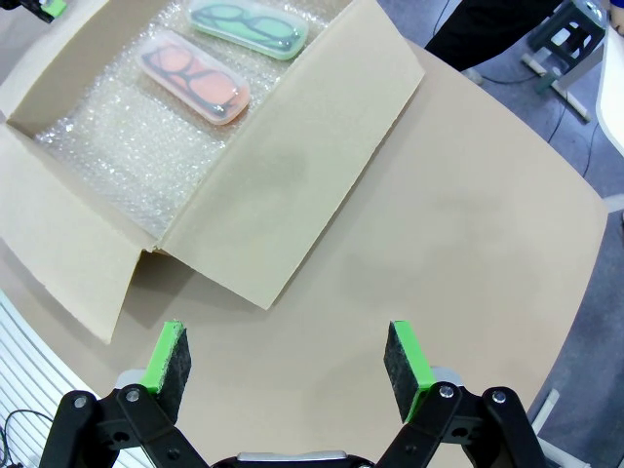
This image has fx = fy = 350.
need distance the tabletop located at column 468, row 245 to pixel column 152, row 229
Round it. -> 35 cm
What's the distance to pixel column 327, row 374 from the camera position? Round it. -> 35 cm
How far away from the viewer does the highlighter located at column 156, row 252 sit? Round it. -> Can't see any highlighter
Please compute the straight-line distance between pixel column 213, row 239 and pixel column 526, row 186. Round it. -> 38 cm
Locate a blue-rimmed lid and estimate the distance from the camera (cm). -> Not in the image
